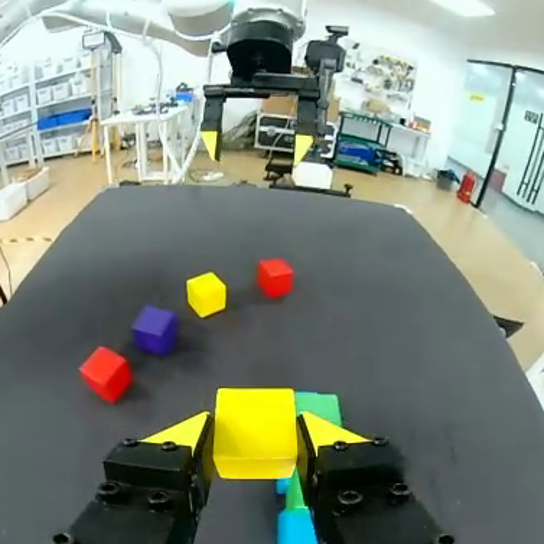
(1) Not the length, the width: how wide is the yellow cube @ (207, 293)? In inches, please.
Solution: 1.7 in.
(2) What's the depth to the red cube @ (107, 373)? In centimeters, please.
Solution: 21.4 cm.
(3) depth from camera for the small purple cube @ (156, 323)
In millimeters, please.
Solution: 259 mm.
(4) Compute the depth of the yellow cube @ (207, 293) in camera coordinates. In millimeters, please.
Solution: 299 mm.
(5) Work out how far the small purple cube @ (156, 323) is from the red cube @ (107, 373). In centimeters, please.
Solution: 6.5 cm.
